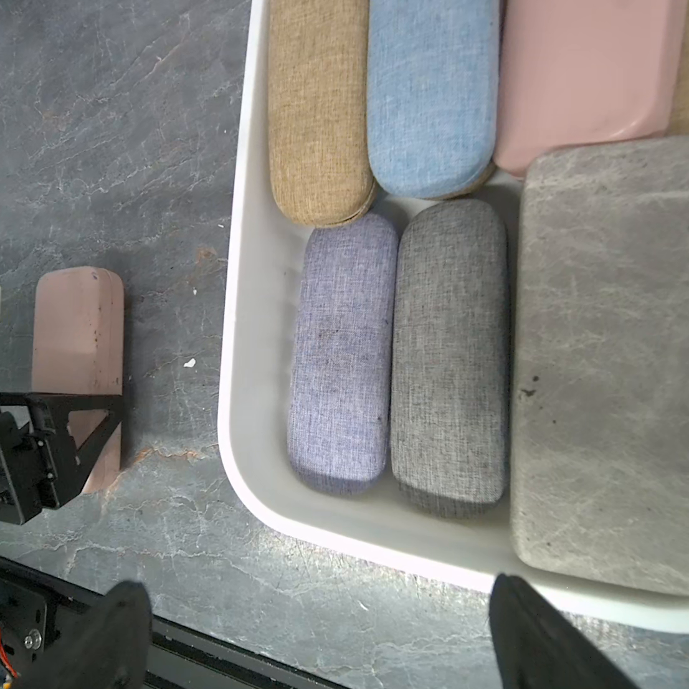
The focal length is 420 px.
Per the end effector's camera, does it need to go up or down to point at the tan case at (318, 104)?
up
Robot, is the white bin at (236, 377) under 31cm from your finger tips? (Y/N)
Y
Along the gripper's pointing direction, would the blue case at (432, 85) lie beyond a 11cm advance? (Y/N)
Y
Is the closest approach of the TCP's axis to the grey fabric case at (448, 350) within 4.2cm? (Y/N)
N
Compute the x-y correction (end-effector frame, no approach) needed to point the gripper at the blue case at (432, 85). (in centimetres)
right by 5cm, up by 11cm
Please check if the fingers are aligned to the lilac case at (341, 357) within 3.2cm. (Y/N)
Y
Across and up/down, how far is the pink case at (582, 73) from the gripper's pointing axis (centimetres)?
right by 11cm, up by 11cm
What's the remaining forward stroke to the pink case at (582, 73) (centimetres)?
about 14cm
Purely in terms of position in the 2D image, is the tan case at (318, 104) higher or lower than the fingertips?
higher
